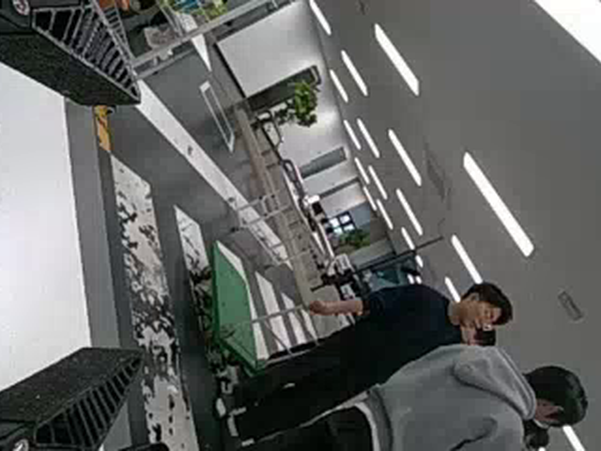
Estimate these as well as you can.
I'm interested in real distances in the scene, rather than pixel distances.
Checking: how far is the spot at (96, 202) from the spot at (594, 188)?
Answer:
3.05m
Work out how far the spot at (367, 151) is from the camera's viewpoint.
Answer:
7.20m
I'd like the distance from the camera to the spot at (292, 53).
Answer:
7.06m
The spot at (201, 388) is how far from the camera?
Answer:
2.34m
